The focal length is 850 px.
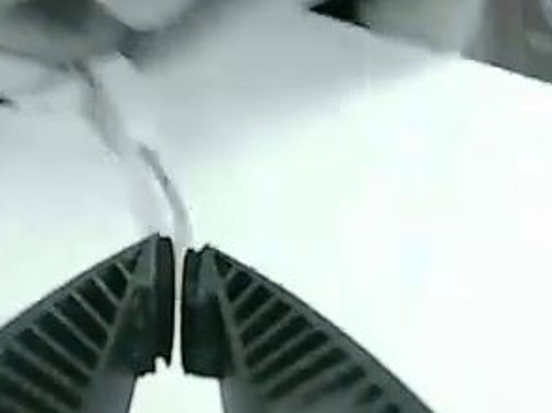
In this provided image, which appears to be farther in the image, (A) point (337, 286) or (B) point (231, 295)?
(A) point (337, 286)

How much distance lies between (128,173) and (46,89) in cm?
6.9

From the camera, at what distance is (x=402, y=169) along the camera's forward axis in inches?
19.95

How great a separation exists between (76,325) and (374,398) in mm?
37

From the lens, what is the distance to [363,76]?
0.532 meters

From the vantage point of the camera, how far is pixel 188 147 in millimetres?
469

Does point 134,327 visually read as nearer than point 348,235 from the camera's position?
Yes

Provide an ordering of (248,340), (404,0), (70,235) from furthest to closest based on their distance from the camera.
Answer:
(404,0)
(70,235)
(248,340)

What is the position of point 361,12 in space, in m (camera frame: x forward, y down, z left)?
(0.549, -0.126, -0.055)

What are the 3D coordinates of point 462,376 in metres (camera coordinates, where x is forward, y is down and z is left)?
(0.456, 0.086, -0.095)

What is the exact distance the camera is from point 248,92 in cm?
50.1

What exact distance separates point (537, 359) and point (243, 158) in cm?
18.9

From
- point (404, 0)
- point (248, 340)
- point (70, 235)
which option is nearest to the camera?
point (248, 340)

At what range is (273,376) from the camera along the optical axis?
10.0cm

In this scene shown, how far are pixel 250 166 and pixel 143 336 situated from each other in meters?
0.364

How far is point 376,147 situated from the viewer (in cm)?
51.0

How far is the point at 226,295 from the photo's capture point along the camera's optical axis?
0.385ft

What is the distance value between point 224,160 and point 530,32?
1226 millimetres

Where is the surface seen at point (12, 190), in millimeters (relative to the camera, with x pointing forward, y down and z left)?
(425, -8, 134)

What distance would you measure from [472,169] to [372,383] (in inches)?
17.29

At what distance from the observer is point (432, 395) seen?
44.4 cm

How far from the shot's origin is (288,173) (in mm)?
481

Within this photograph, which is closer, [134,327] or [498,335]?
[134,327]
